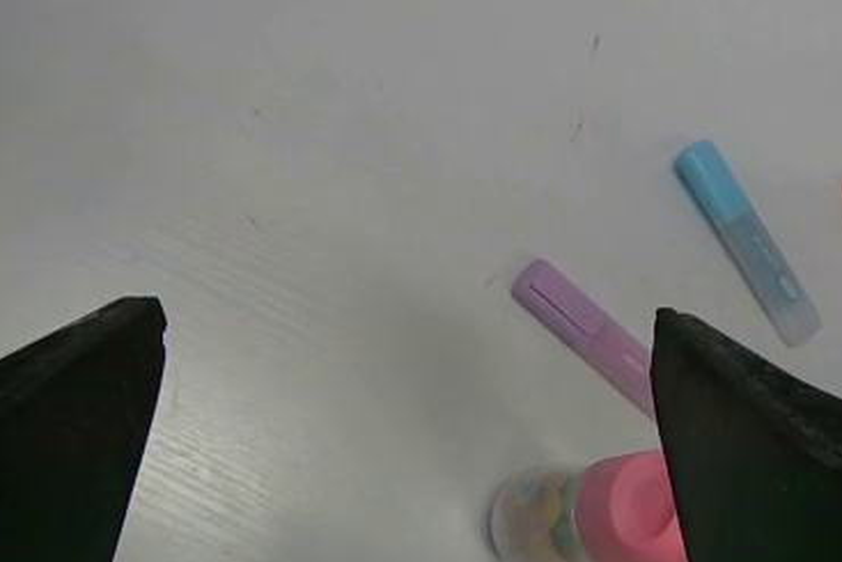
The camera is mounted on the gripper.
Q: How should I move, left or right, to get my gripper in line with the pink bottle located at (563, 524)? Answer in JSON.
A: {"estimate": "right"}
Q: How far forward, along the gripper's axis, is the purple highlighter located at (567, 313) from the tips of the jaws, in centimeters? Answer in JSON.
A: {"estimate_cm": 16}
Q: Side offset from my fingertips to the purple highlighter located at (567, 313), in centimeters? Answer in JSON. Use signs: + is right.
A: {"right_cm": 7}
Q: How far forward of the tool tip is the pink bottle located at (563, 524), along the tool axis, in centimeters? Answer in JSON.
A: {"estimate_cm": 4}
